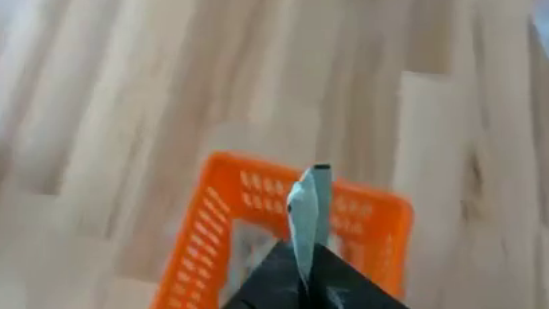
Question: Depth of point (436,251) from the viewer?
A) 16 cm
B) 27 cm
Answer: B)

Question: How far is point (93,45) located from point (436,251)?
A) 29 cm
B) 43 cm
Answer: A)

Question: does point (93,45) sit closer to the lens than the bin at pixel (222,233) does
A) No
B) Yes
Answer: A)

Question: Distance, the bin at pixel (222,233) to point (419,245)?
A) 12 cm
B) 6 cm
C) 23 cm
D) 3 cm
Answer: A)

Question: What's the range from the camera to point (128,69)?
A) 62 cm
B) 33 cm
C) 18 cm
D) 9 cm
Answer: B)

Question: What's the range from the camera to point (466,186)?
A) 28 cm
B) 51 cm
Answer: A)

Question: Depth to point (419,245), please.
A) 18 cm
B) 27 cm
C) 12 cm
D) 8 cm
Answer: B)

Question: Give the depth of point (112,126) relative to the camera.
A) 19 cm
B) 31 cm
Answer: B)

